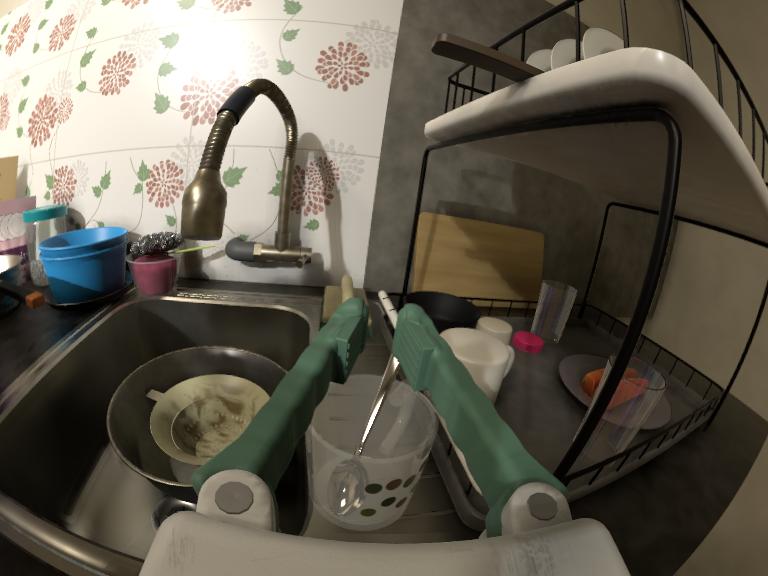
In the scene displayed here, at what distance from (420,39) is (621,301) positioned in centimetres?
95.7

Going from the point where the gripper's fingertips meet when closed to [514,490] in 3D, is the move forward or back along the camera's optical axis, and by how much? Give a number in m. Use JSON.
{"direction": "back", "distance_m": 0.103}

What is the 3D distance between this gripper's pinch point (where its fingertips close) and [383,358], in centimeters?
23.4

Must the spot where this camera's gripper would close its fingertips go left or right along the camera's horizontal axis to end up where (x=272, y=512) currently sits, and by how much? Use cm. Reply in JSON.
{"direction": "left", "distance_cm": 2.3}

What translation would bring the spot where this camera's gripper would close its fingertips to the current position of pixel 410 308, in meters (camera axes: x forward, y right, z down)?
(-0.013, 0.016, -0.011)

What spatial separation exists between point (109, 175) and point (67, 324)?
1.105 ft

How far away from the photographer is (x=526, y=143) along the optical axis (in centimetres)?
27.2

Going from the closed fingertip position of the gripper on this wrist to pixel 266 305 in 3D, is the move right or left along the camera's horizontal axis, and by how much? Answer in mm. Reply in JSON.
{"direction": "left", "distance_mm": 198}

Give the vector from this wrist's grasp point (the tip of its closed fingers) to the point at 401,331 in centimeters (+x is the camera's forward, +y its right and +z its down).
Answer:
(-1.2, 1.1, 0.1)

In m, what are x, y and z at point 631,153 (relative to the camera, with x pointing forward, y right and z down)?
(0.181, 0.199, -0.108)

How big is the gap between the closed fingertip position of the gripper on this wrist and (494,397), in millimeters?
193

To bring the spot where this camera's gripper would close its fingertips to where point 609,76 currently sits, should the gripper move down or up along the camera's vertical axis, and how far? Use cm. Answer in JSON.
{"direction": "up", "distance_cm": 11.9}

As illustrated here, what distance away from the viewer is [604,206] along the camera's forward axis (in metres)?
0.697

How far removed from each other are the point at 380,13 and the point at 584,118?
0.559 meters

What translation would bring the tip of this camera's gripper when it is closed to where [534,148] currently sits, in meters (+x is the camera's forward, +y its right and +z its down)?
(0.108, 0.161, -0.170)

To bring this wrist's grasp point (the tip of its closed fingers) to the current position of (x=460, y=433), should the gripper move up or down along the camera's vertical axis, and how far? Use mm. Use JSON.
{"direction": "down", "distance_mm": 32}

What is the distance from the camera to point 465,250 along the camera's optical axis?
0.625 m

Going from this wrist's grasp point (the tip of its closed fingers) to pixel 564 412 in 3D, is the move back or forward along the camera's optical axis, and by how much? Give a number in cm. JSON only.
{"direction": "forward", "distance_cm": 13.4}

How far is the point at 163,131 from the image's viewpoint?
45.3 cm

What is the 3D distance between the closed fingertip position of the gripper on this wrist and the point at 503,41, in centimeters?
26.2
